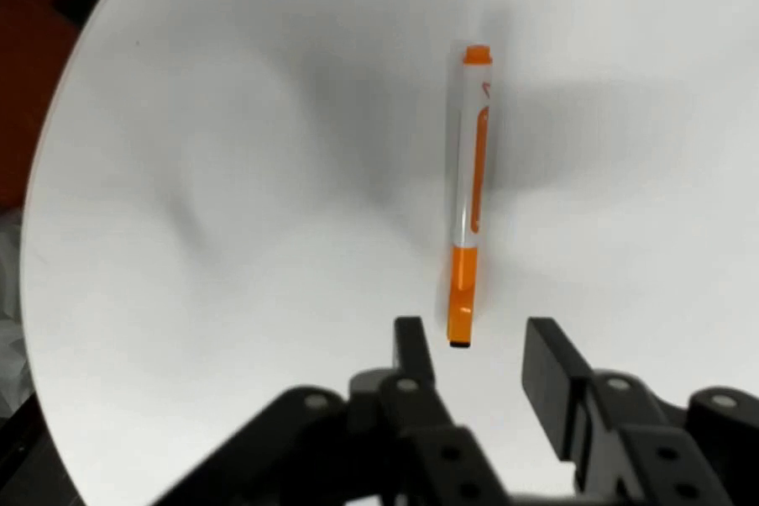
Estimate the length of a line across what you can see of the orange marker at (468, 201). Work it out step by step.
Real size ≈ 12.0 cm
Edges: (460, 347), (478, 45)
Size in pixels = √((478 - 460)² + (347 - 45)²) = 303 px
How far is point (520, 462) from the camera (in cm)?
32.3
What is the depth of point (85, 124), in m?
0.25
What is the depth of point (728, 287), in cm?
26.2
